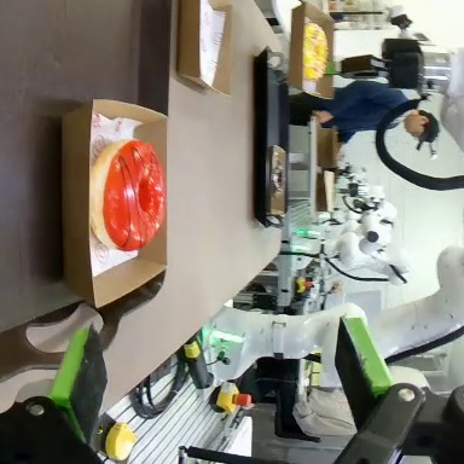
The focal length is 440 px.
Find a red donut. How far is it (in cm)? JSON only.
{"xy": [126, 173], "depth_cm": 32.9}
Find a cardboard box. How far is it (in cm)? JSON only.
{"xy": [77, 128], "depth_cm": 28.2}
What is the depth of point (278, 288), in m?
2.570
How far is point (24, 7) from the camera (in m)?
0.252
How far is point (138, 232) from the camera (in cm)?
35.0
